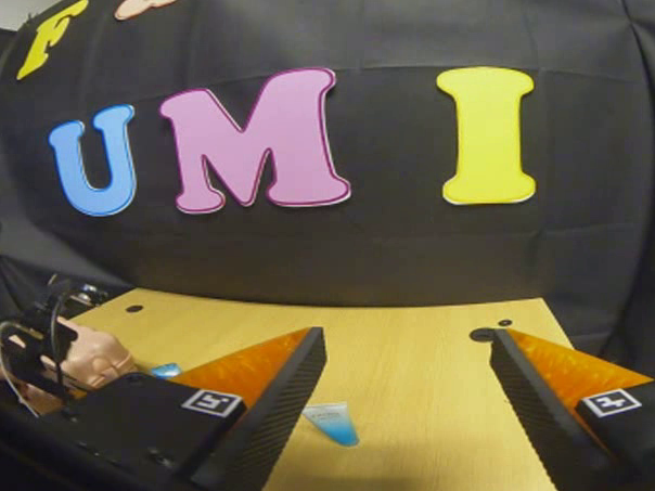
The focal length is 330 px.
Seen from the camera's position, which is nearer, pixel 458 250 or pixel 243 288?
pixel 458 250

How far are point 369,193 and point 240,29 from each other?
47.2 centimetres

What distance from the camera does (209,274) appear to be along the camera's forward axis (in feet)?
2.464

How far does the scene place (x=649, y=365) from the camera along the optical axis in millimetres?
405

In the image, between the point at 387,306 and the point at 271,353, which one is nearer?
the point at 271,353

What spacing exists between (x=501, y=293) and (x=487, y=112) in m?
0.409

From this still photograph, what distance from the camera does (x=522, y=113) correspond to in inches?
17.42

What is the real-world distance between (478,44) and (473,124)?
0.171 meters

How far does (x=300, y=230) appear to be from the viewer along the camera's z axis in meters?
0.637

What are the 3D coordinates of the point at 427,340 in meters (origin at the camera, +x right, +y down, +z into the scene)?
(0.171, 0.197, 0.547)

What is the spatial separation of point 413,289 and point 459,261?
0.372 feet

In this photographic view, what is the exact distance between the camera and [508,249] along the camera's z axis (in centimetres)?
55.8

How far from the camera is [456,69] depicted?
1.449 feet

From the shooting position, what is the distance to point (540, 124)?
440 mm

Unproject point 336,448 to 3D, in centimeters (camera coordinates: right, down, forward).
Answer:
(-0.9, 29.6, 33.8)

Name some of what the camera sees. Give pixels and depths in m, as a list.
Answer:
- tube (333, 422): 0.309 m

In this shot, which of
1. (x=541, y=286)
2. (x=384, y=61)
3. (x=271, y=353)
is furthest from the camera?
(x=541, y=286)

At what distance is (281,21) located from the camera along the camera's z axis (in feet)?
1.548
